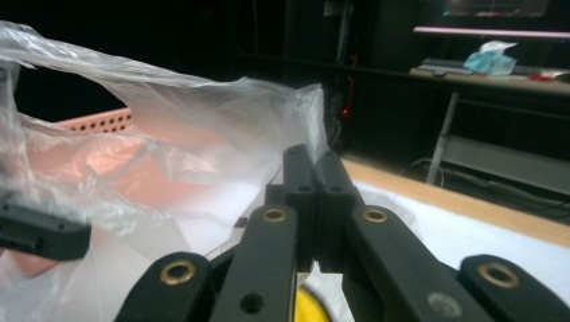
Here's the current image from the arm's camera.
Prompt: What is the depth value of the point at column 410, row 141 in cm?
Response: Approximately 173cm

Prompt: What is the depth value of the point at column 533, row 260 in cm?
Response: Approximately 32cm

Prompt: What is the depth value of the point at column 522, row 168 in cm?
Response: Approximately 139cm

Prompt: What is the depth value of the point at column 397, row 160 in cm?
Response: Approximately 183cm

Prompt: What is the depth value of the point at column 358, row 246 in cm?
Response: Approximately 7cm

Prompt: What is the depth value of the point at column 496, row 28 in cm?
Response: Approximately 123cm

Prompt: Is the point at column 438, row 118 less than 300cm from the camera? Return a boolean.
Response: True

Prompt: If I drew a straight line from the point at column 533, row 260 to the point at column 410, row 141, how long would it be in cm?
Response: Approximately 150cm

